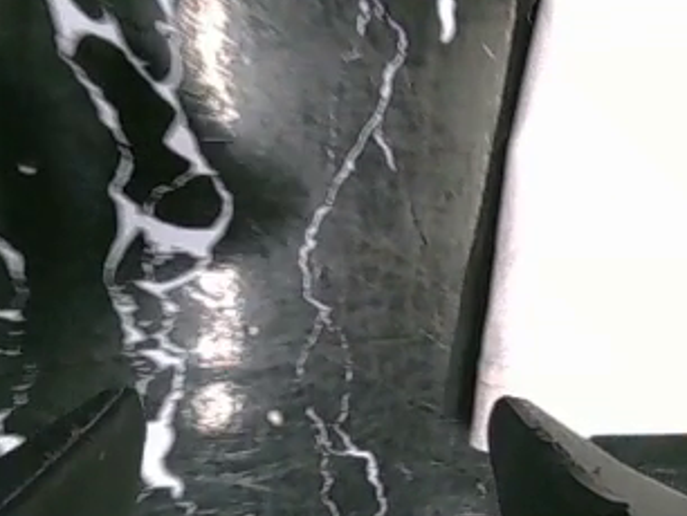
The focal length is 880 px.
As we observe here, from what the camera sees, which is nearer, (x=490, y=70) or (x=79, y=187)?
(x=79, y=187)

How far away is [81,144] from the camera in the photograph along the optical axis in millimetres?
186

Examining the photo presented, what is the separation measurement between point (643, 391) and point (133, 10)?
6.76 inches

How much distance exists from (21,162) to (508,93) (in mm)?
114

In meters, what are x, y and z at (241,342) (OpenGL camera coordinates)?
(-0.025, -0.021, -0.212)

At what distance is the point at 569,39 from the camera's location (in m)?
0.208

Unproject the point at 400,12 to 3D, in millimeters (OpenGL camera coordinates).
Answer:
(13, 55, -200)

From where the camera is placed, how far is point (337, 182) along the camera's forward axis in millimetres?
208

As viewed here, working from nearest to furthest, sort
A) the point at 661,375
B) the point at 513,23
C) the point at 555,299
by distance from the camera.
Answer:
the point at 513,23 → the point at 555,299 → the point at 661,375

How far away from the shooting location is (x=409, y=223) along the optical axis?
217mm

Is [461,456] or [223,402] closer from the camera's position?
[223,402]

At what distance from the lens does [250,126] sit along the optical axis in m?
0.197

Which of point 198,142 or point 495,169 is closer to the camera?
point 198,142

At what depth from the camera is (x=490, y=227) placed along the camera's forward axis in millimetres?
225

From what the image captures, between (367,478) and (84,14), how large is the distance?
5.40 inches

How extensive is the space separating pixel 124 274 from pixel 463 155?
8.6 cm

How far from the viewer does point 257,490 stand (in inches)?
8.89

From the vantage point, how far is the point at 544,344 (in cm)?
23.4

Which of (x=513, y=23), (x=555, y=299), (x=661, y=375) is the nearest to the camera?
(x=513, y=23)

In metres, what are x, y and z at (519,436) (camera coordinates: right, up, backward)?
(0.026, -0.027, -0.131)

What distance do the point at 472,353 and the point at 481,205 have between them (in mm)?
41

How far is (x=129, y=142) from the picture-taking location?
18.9 centimetres

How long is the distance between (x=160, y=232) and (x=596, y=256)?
0.113m
